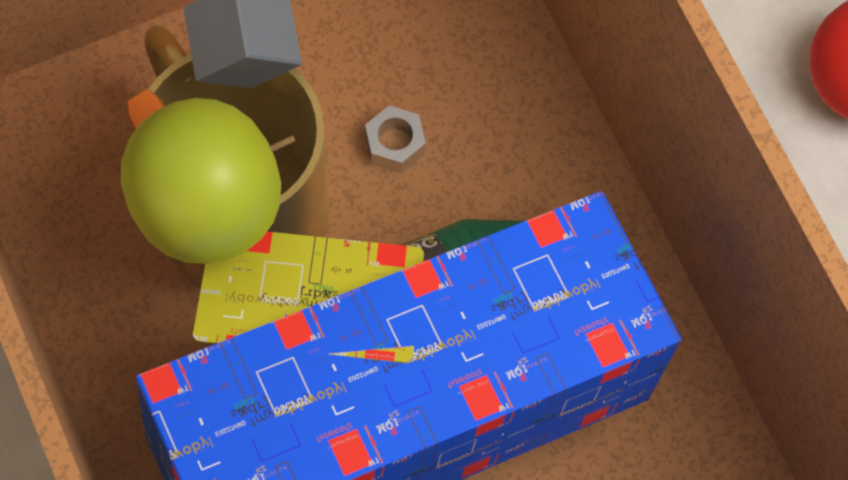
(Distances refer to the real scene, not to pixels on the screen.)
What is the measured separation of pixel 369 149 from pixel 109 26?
0.455 ft

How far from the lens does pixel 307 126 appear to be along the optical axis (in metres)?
0.894

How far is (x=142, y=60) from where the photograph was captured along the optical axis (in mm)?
968

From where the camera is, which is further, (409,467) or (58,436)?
(409,467)

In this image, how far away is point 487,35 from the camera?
3.202 feet

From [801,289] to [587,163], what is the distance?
0.603ft

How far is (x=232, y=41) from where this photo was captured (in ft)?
2.692

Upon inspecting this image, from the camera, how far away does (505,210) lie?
945 mm

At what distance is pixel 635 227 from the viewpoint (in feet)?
3.095

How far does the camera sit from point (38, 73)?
3.163 ft

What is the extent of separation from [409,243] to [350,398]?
0.429ft

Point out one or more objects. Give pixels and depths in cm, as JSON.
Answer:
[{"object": "box", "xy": [469, 385], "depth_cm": 78.5}]

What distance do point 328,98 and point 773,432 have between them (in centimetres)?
26.0

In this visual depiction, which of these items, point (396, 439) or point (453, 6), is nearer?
point (396, 439)

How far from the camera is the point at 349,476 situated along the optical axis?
76.6 cm

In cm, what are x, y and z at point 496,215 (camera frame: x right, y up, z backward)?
(3.4, 1.1, -94.4)

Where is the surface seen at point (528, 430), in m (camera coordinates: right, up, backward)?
(0.042, -0.077, -0.820)

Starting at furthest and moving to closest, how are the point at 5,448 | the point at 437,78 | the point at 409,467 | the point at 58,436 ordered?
the point at 437,78 > the point at 5,448 > the point at 409,467 > the point at 58,436
